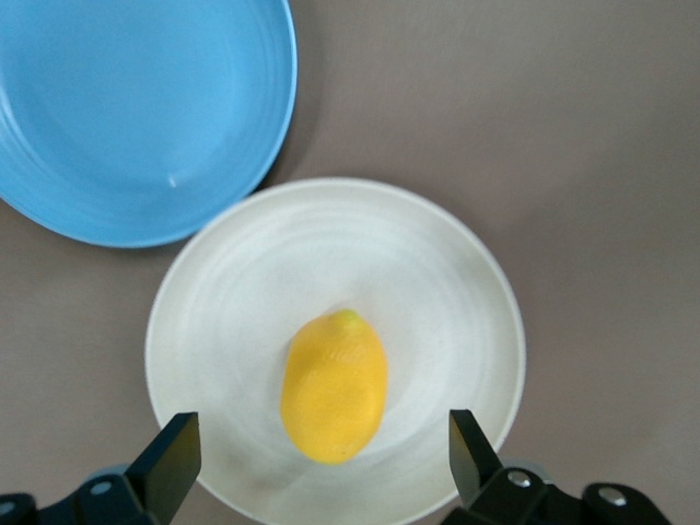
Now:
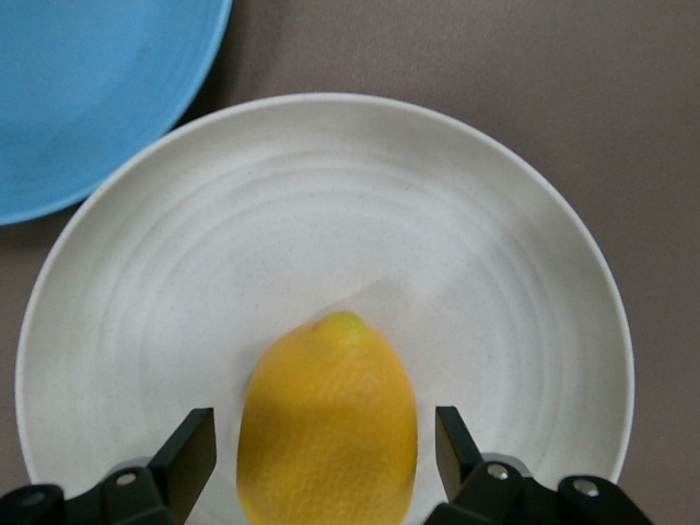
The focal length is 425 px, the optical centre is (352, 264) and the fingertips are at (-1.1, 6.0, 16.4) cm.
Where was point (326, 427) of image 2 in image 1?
[334, 374]
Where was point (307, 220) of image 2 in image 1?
[326, 248]
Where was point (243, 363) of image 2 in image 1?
[280, 337]
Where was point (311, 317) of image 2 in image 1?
[326, 310]
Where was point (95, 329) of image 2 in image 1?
[188, 311]
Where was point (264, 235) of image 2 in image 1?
[298, 257]
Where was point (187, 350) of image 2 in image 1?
[244, 327]
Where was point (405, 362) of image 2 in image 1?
[384, 342]
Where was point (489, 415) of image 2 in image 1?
[438, 380]
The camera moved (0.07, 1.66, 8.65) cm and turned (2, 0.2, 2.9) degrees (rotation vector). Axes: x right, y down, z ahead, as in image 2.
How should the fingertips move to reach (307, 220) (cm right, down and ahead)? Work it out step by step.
Same point in image 1: (326, 248)
Lens distortion: small
Corrected for the turn = (326, 248) rotated by (-2, -0.2, -2.9) degrees = (324, 264)
Disparity in y = 264 - 220 = 44 px
Pixels from centre = 264 - 264 = 0 px
Depth = (focal length × move down - pixels from centre × move ahead) / disparity = (425 × 1.66 - 0 × 8.65) / 44 = (705.5 - 0) / 44 = 705.5 / 44 = 16.0 cm
Right of the camera = (x - centre x) × depth / focal length = (307 - 352) × 16.0 / 425 = -1.7 cm
Down from the camera = (y - centre y) × depth / focal length = (220 - 264) × 16.0 / 425 = -1.7 cm
Offset = (right, down, depth) - fingertips = (-1.7, -1.7, 16.0) - (-1.1, 6.0, 16.4) = (-0.6, -7.7, -0.4) cm
Is that point where the fingertips would close? no
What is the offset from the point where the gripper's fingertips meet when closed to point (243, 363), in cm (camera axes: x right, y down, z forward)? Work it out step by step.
Same point in image 1: (280, 337)
Lens distortion: small
Corrected for the turn = (280, 337) rotated by (-2, -0.2, -2.9) degrees = (282, 356)
Disparity in x = 282 - 243 = 39 px
Pixels from centre = 282 - 352 = -70 px
Depth = (focal length × move right - pixels from centre × move ahead) / disparity = (425 × 0.07 - (-70) × 8.65) / 39 = (29.75 - (-605.5)) / 39 = 635.25 / 39 = 16.3 cm
Right of the camera = (x - centre x) × depth / focal length = (243 - 352) × 16.3 / 425 = -4.2 cm
Down from the camera = (y - centre y) × depth / focal length = (363 - 264) × 16.3 / 425 = 3.8 cm
Offset = (right, down, depth) - fingertips = (-4.2, 3.8, 16.3) - (-1.1, 6.0, 16.4) = (-3.1, -2.2, -0.1) cm
Is that point where the fingertips would close? no
